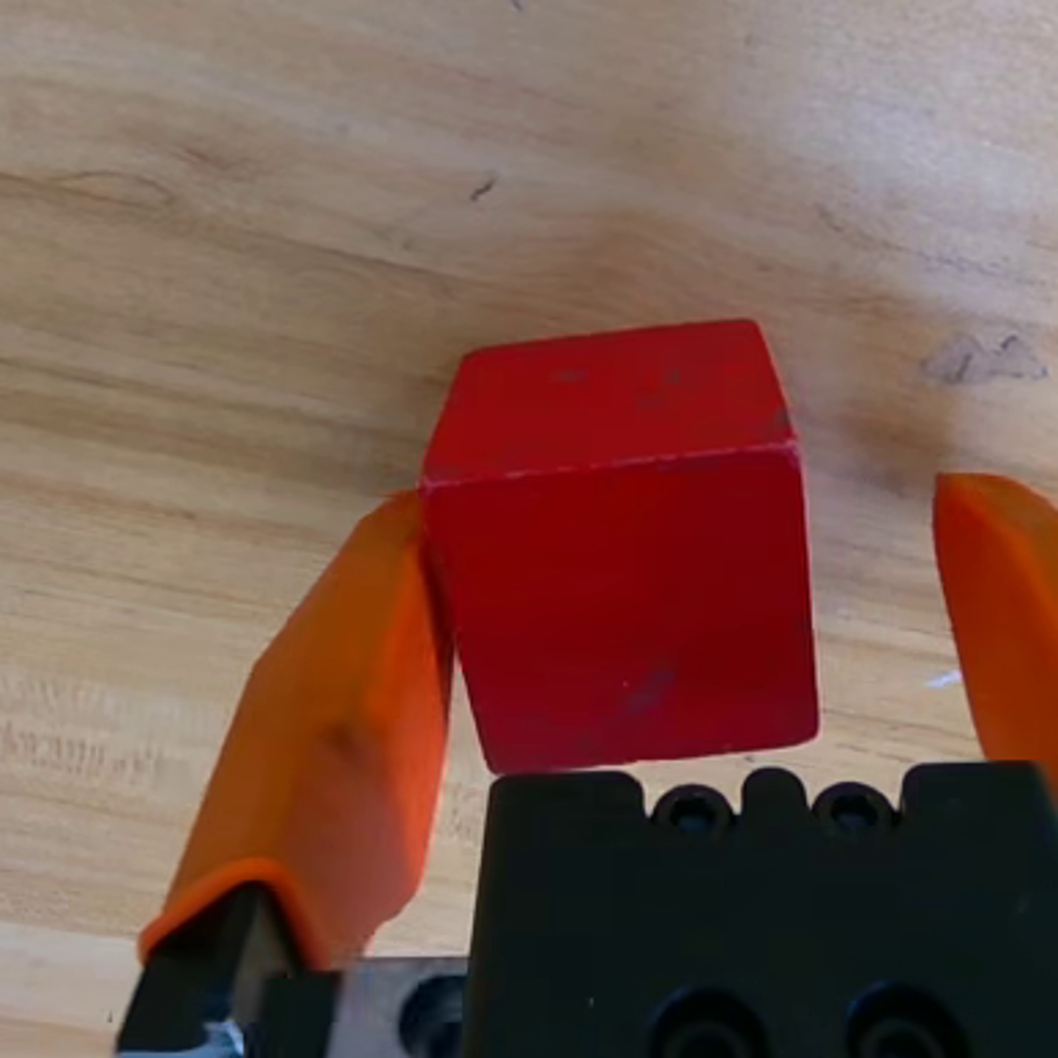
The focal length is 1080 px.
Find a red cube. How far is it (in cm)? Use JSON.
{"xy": [616, 507], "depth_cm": 11.1}
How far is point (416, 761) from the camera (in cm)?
11.2
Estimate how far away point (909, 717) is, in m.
0.176
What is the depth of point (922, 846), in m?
0.073
